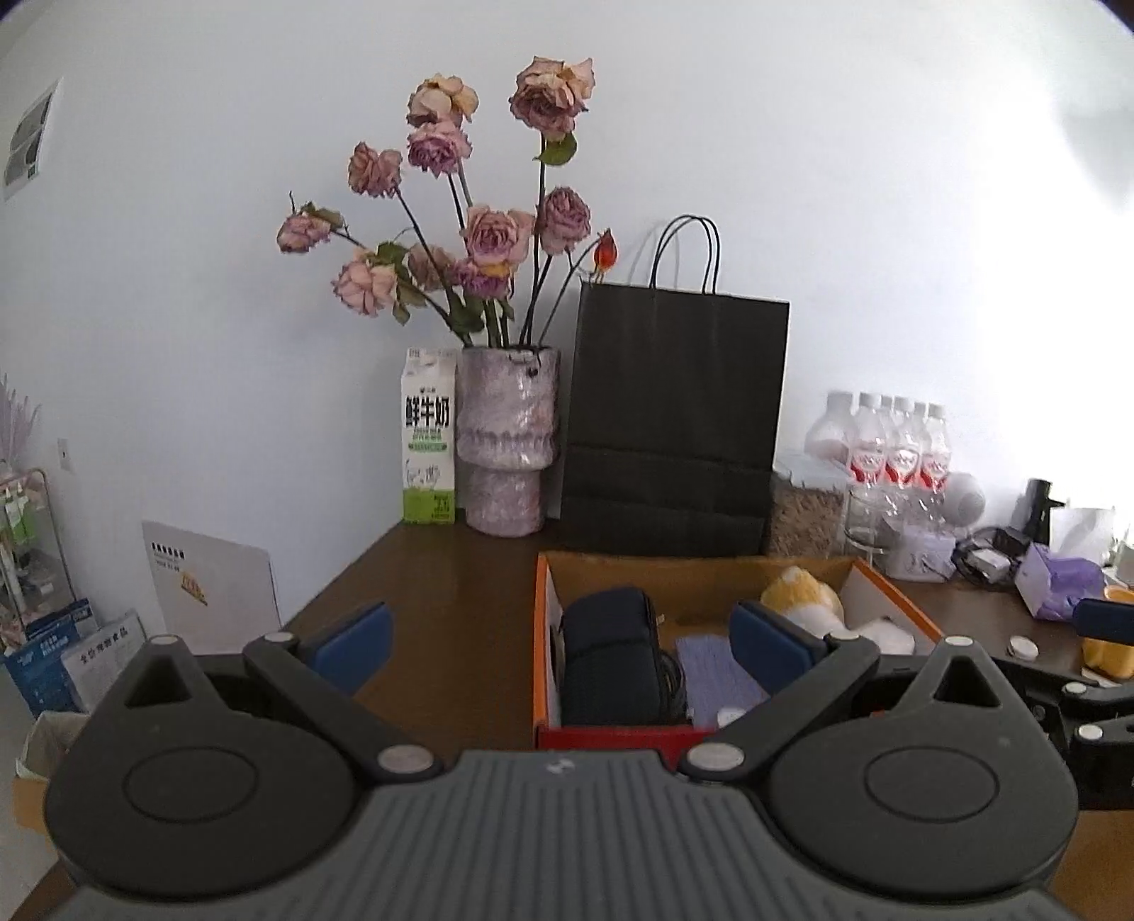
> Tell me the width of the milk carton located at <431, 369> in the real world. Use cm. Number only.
6.9
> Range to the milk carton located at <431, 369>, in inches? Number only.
26.2
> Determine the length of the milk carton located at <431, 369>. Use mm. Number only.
234
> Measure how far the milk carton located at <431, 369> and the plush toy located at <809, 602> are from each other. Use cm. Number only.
52.2
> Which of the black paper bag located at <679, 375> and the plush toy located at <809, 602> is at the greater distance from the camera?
black paper bag
